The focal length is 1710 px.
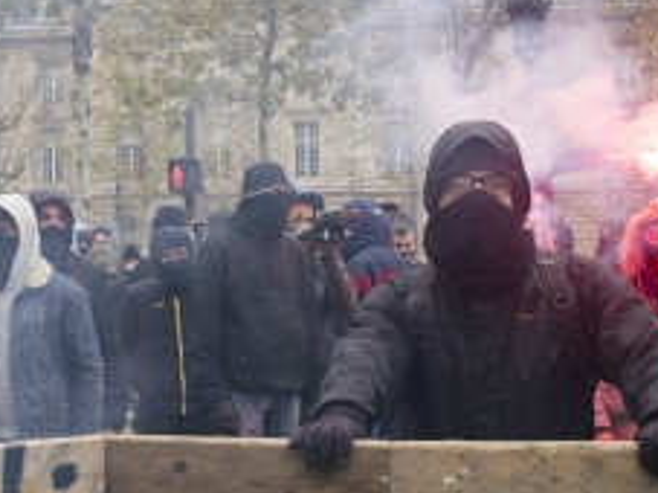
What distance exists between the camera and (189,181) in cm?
1743

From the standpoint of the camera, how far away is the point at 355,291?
10217mm

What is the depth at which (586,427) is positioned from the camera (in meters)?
4.04

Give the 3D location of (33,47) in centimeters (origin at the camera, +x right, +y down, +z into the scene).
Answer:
(-1010, -680, 5809)

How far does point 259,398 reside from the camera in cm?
822

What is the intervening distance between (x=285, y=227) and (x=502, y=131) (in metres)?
4.47

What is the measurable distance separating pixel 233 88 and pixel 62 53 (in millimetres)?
20412

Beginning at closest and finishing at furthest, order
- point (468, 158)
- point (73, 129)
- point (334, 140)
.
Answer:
point (468, 158)
point (73, 129)
point (334, 140)

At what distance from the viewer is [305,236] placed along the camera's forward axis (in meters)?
9.46

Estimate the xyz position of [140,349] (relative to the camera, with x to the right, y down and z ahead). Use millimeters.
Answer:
(-950, 519, 8576)

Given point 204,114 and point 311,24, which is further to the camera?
point 204,114

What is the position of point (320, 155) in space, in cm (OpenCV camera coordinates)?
(-33, -325, 6130)

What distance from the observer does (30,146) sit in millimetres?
57926

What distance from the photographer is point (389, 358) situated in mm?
3918

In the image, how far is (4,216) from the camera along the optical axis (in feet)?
22.6

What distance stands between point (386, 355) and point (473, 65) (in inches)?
1193

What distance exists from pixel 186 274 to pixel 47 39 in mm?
49937

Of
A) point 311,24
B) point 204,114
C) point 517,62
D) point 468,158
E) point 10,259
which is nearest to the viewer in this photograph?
point 468,158

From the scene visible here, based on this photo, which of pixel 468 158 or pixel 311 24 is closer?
pixel 468 158

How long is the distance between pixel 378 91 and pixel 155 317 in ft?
91.5

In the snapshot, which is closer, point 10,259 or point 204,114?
point 10,259

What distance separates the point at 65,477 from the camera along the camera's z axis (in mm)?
3427

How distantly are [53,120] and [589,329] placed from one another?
5635 centimetres
